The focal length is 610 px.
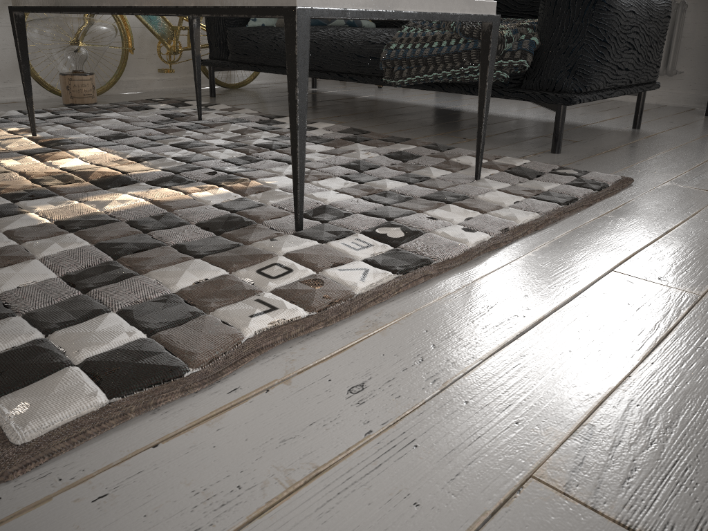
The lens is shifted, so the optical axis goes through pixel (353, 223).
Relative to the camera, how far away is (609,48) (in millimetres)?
2146

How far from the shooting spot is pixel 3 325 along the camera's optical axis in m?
0.86

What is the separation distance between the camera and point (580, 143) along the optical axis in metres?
2.43

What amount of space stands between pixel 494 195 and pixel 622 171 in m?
0.63

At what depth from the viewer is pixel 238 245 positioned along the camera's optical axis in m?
1.19

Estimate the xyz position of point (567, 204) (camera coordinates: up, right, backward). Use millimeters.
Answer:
(49, 540, -1544)

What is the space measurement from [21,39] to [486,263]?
1802 mm

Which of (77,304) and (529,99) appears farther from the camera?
(529,99)

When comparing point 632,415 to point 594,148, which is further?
point 594,148

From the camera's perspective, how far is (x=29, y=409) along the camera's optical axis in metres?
0.69

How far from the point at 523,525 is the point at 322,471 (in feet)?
0.67

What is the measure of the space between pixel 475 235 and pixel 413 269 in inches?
9.1

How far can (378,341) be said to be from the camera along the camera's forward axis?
35.1 inches

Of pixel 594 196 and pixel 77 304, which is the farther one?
pixel 594 196

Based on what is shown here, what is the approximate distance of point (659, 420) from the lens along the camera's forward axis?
28.6 inches

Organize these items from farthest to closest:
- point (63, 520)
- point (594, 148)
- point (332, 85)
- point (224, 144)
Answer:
point (332, 85) > point (594, 148) > point (224, 144) > point (63, 520)

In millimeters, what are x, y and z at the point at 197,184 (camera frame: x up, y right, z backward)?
(105, -418, -1632)

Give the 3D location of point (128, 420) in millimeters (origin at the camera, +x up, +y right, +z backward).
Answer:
(-225, -259, -702)

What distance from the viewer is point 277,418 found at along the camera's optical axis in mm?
717

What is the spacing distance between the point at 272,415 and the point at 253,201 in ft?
2.75

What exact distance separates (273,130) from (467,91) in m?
0.78

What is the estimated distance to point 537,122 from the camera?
2.95 metres

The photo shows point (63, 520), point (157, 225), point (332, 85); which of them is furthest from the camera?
point (332, 85)
